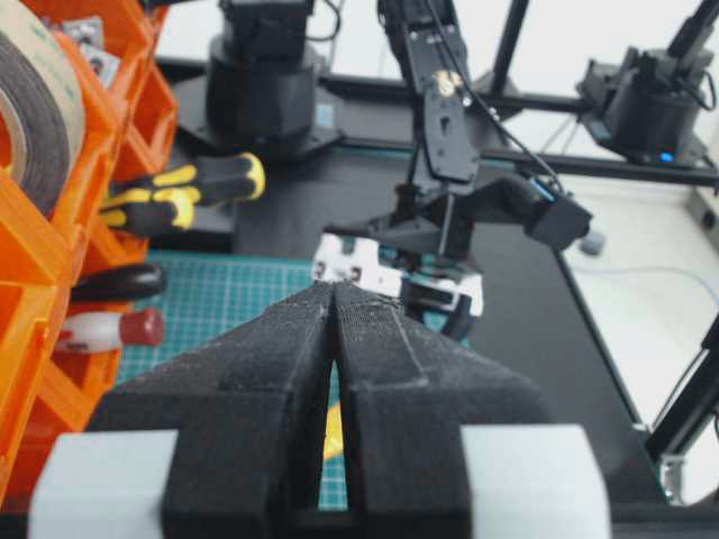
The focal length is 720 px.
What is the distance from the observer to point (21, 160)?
0.263 metres

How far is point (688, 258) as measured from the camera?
2135 millimetres

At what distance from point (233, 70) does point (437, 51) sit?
0.312 meters

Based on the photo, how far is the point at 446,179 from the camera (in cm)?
49.3

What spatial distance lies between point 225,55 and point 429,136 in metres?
0.354

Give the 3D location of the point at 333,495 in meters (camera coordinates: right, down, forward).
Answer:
(-0.009, 0.149, 0.461)

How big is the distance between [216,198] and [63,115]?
0.578ft

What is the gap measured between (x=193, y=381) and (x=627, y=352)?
185.3 centimetres

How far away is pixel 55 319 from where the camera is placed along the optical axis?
0.240m

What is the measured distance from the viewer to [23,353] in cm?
21.7

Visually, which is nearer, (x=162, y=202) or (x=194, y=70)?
(x=162, y=202)

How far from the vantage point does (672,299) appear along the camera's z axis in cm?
197.2

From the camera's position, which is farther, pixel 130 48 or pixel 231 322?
pixel 231 322

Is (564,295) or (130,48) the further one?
(564,295)

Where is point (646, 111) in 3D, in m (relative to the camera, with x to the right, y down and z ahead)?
(0.359, -0.183, 0.852)

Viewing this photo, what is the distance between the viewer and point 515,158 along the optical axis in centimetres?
86.1

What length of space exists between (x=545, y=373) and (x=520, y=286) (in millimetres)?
111

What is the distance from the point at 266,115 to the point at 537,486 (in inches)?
29.30

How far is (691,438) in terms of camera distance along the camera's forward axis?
511 mm

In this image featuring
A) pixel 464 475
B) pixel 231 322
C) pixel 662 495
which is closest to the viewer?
pixel 464 475

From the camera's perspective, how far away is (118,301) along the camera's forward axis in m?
0.368

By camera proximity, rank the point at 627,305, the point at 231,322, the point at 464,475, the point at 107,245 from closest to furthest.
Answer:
the point at 464,475 → the point at 107,245 → the point at 231,322 → the point at 627,305

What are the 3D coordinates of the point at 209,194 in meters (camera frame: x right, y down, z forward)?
(-0.083, -0.042, 0.431)
